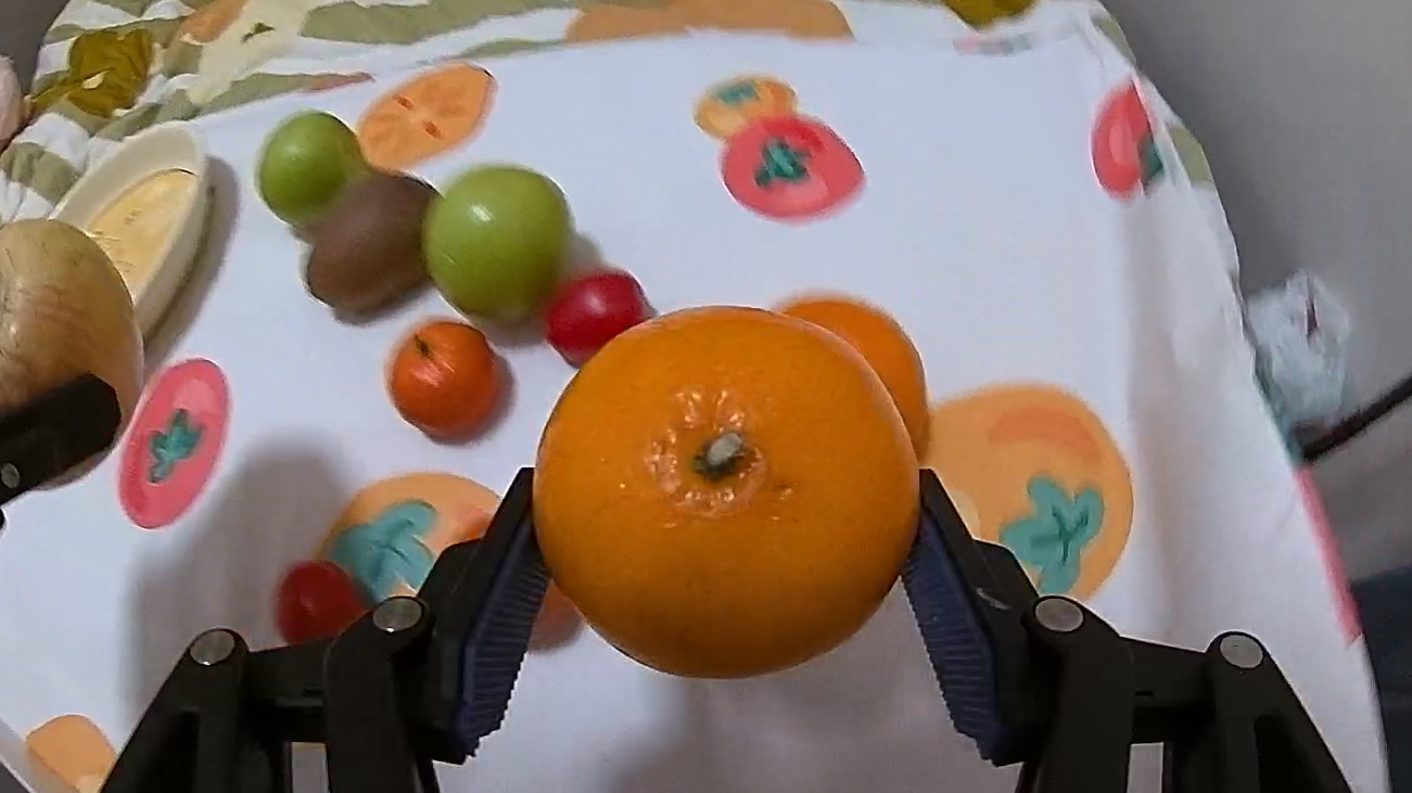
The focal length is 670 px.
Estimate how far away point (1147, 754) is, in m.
0.139
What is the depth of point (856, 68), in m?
0.313
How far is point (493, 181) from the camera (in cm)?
21.9
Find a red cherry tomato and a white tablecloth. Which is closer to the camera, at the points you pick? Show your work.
Red cherry tomato: pixel (596, 315), depth ≈ 21.6 cm
White tablecloth: pixel (937, 265), depth ≈ 24.5 cm
Compare the depths: 21.6 < 24.5
Answer: red cherry tomato
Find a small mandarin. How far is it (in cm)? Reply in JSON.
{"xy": [446, 376], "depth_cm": 20.2}
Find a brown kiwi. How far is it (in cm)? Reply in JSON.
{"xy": [367, 247], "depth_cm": 23.1}
